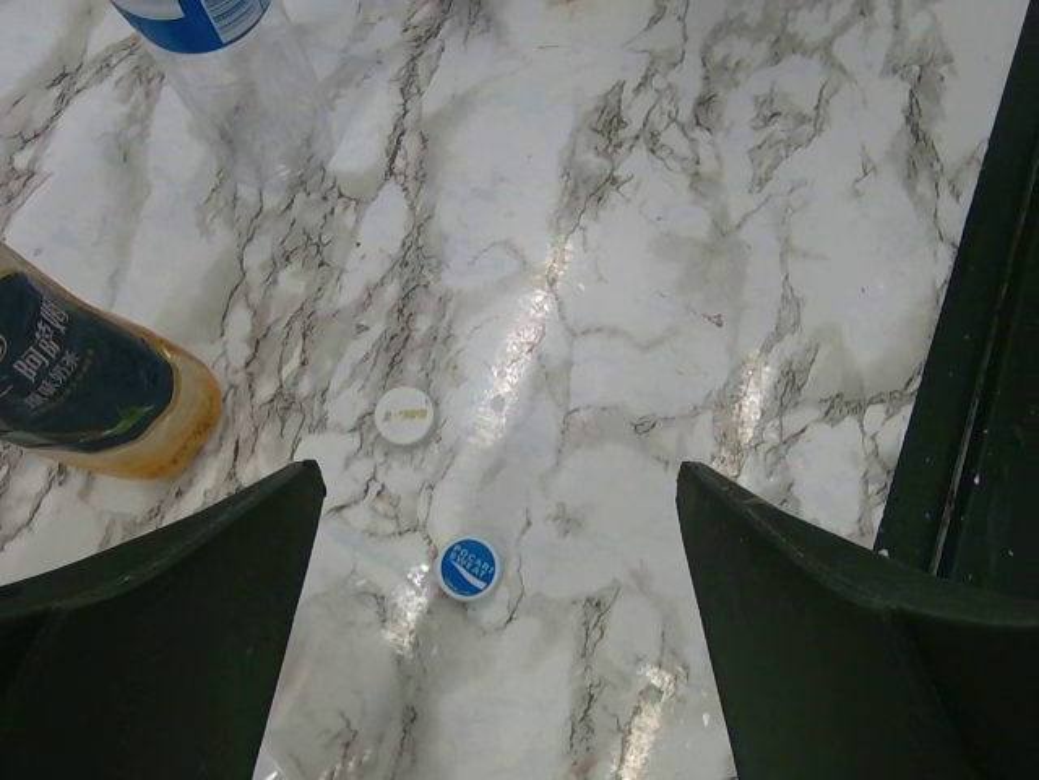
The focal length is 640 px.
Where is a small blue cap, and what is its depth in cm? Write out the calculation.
Position in the image: (466, 567)
Edge pixels: (468, 537), (468, 600)
Span in the image = 600 - 537 = 63 px
True span ≈ 2.8 cm
Distance = focal length × true span / span in the image = 640 × 2.8 / 63 = 28.4 cm
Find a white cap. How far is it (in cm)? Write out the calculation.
Position in the image: (406, 415)
Edge pixels: (375, 416), (434, 416)
Span in the image = 434 - 375 = 59 px
True span ≈ 2.8 cm
Distance = focal length × true span / span in the image = 640 × 2.8 / 59 = 30.4 cm
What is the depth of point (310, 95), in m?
0.329
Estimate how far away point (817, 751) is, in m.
0.080
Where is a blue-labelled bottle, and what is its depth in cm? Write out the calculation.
Position in the image: (103, 397)
Edge pixels: (38, 451), (118, 317)
Span in the image = √((118 - 38)² + (451 - 317)²) = 156 px
True span ≈ 5.8 cm
Distance = focal length × true span / span in the image = 640 × 5.8 / 156 = 23.8 cm
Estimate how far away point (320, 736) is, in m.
0.278
